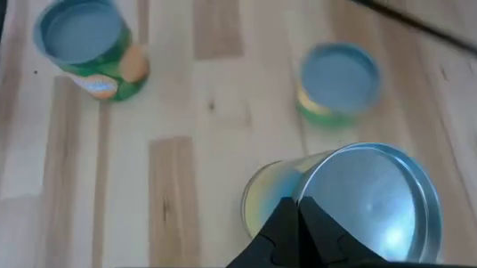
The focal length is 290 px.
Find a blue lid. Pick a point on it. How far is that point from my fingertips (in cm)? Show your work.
Where the fingertips would meet: pixel (289, 212), depth ≈ 10.9 cm
Blue lid: pixel (341, 71), depth ≈ 23.3 cm
Forward = object depth − fingertip depth = 23.3 − 10.9 = 12.4 cm
Right of the fingertips ≈ 5.4 cm
Down from the fingertips ≈ -9.2 cm
Distance = √(forward² + right² + down²) = √(12.4² + 5.4² + (-9.2)²) = 16.4 cm
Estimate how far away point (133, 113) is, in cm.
24.6
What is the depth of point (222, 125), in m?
0.244
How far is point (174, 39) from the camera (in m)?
0.269
